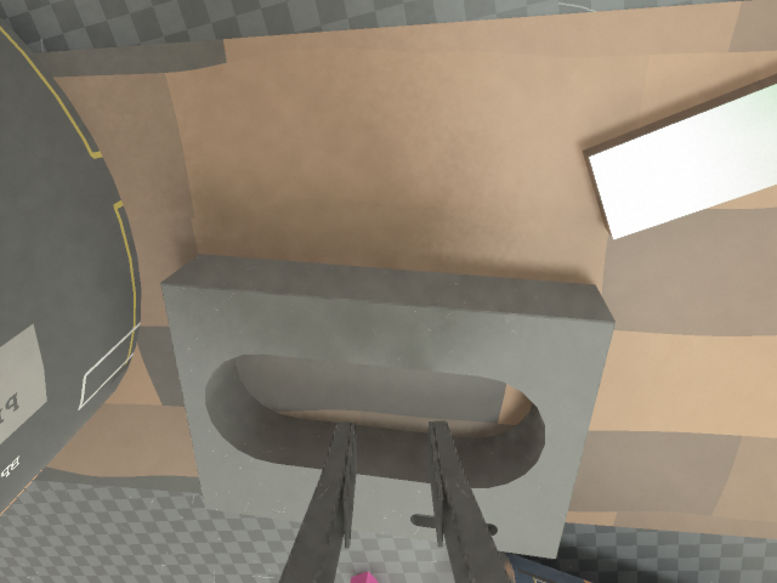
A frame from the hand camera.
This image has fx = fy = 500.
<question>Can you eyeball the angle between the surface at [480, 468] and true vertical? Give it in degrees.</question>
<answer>Around 0°</answer>
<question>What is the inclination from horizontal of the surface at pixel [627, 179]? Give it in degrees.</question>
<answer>Around 0°</answer>
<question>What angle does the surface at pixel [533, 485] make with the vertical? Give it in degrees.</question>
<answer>Around 90°</answer>
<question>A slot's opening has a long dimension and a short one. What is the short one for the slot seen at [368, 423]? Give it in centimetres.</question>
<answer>Around 5 centimetres</answer>
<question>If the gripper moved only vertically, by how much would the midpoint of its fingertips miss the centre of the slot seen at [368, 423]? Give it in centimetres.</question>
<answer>Around 2 centimetres</answer>
